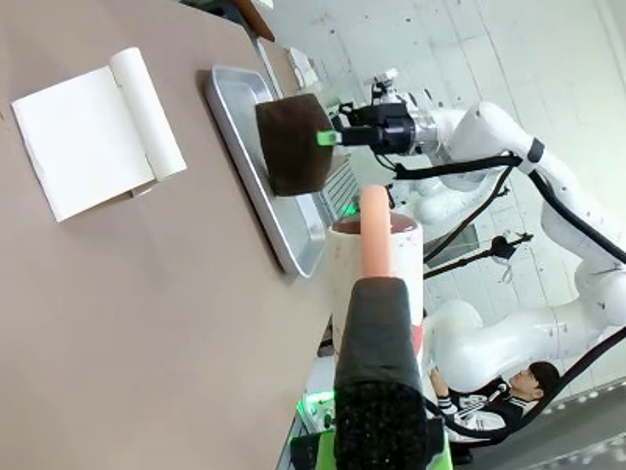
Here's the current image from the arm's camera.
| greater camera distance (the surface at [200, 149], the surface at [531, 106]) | surface at [531, 106] |
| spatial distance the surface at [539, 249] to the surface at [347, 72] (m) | 1.8 |
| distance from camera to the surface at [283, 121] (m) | 0.9 |
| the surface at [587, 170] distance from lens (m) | 3.5 |
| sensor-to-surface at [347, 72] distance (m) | 3.7 |
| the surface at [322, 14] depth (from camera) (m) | 3.6 |
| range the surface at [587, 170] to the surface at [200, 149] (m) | 3.5 |
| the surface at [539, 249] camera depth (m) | 3.7 |
